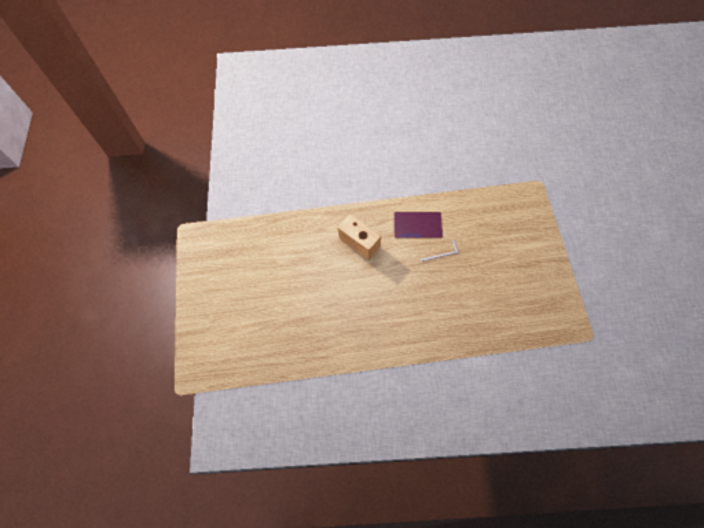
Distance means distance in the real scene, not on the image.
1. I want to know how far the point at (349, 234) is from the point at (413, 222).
13 centimetres
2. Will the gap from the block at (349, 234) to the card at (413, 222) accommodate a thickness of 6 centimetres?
no
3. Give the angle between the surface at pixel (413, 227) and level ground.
0 deg
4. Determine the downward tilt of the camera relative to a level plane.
66 deg
